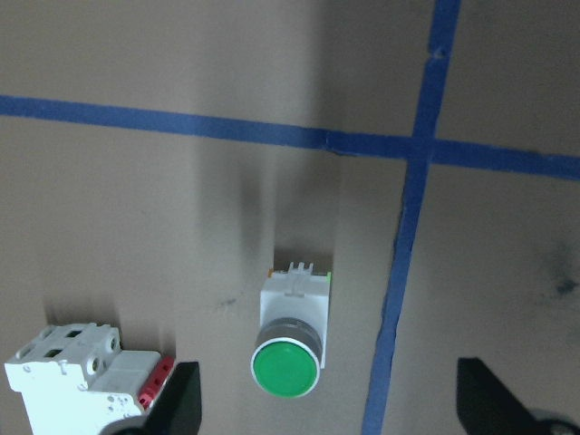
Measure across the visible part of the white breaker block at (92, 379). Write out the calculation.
True span ≈ 6.7 cm
Endpoints: (8, 379), (146, 379)
Apparent span = 146 − 8 = 138 px
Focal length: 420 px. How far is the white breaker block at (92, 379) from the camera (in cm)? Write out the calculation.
Distance = focal length × true span ÷ apparent span = 420 × 6.7 ÷ 138 = 20.4 cm
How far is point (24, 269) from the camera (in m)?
0.232
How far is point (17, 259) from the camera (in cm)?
23.0
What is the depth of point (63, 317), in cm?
23.9
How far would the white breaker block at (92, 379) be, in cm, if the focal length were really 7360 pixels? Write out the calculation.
Distance = focal length × true span ÷ apparent span = 7360 × 6.7 ÷ 138 = 357.3 cm
